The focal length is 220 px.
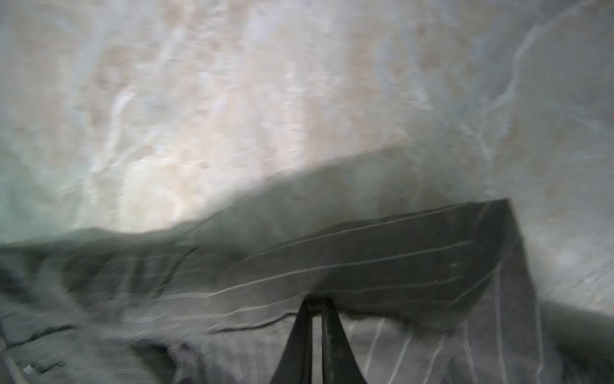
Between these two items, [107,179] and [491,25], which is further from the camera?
[107,179]

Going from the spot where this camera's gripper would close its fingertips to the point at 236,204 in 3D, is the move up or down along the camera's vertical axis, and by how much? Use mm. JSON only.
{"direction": "up", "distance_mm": 41}

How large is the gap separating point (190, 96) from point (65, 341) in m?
0.332

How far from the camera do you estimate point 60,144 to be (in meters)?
0.186

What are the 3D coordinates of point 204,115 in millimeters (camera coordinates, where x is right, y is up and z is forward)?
(-66, 42, 130)

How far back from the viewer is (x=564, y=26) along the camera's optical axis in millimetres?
73

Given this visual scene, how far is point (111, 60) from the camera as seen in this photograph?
145 mm

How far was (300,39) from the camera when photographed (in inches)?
4.02

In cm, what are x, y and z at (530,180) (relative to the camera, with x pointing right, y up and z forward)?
(8.6, 0.3, 8.5)

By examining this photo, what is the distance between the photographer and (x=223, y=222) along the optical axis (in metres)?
0.145

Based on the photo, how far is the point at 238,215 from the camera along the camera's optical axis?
139 millimetres

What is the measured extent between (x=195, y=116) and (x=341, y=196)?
101mm

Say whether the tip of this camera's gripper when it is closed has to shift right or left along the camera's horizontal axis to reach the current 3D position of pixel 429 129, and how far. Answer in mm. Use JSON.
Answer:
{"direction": "right", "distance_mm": 51}

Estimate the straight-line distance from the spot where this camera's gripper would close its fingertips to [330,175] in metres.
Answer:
0.061

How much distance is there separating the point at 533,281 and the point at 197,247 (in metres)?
0.186

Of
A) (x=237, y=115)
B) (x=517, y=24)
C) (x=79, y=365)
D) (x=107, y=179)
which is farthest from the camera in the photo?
(x=79, y=365)

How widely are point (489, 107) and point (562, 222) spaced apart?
52 millimetres

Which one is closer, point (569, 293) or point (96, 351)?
point (569, 293)

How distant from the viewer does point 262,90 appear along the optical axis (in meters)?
0.114

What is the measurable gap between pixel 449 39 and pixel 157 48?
0.515ft

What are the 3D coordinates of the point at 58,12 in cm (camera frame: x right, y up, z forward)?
(-18.0, 11.6, 15.1)

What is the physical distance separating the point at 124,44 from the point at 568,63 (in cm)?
22.5

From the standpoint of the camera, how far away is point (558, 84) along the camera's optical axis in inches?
3.02

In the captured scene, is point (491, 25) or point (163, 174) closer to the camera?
point (491, 25)

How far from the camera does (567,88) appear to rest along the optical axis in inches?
3.00

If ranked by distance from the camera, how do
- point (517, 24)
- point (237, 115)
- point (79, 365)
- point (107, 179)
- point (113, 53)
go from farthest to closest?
point (79, 365), point (107, 179), point (113, 53), point (237, 115), point (517, 24)

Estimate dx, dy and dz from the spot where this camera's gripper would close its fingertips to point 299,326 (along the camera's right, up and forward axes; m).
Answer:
(-0.004, 0.004, -0.016)
